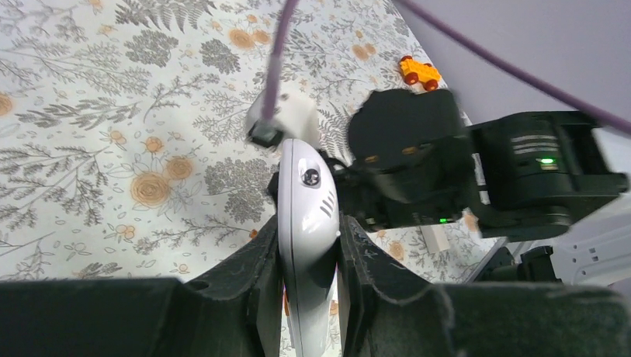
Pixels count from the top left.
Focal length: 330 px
Prompt: Which one is more in the foreground, the spot at (x=130, y=8) or the spot at (x=513, y=254)?
Response: The spot at (x=130, y=8) is closer.

Prompt: Seen from the camera, which is farther off, the spot at (x=366, y=259) or the spot at (x=577, y=62)?
Response: The more distant is the spot at (x=577, y=62).

Prompt: I'm wondering how far the spot at (x=577, y=62) is from the spot at (x=366, y=259). I need it in cm.
Response: About 79 centimeters, straight-line.

Prompt: What's the depth to the spot at (x=123, y=205) (cm)?
Response: It's 35 centimeters away.

Prompt: How far from the camera would you say the spot at (x=499, y=34) is (cm)?
Response: Around 73 centimeters.

Prompt: How far from the camera would you say the spot at (x=15, y=48) is (cm)?
Response: It's roughly 35 centimeters from the lens.

